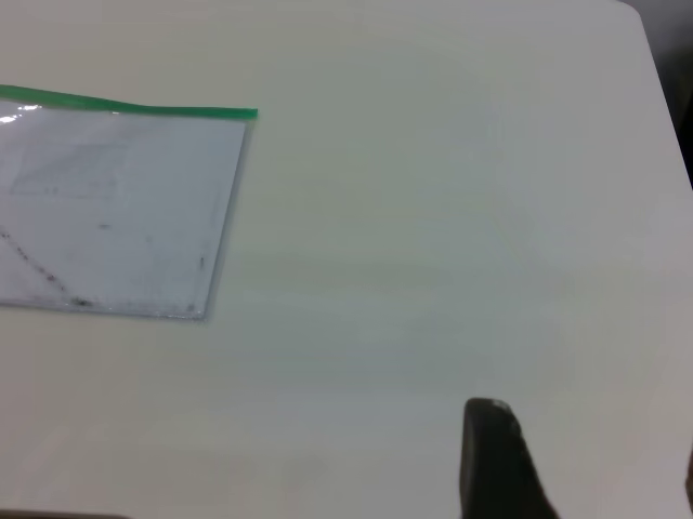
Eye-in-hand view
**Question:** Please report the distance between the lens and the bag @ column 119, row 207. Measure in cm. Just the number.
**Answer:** 58.4

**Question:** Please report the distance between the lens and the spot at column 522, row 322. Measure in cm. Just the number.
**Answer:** 52.5

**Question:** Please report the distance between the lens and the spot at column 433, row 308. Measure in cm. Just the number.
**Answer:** 53.2

